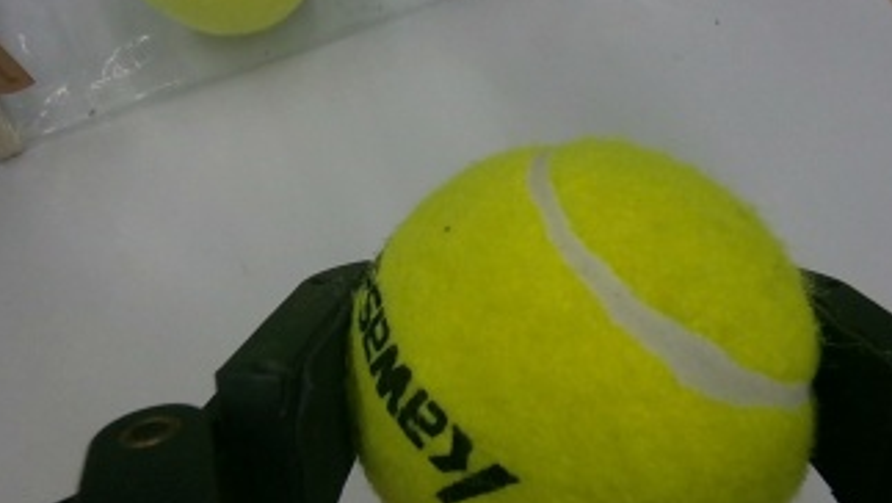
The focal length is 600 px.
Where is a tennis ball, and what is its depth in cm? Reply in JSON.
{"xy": [586, 349], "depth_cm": 6.4}
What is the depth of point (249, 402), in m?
0.07
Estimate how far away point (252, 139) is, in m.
0.22
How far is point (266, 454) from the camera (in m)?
0.07
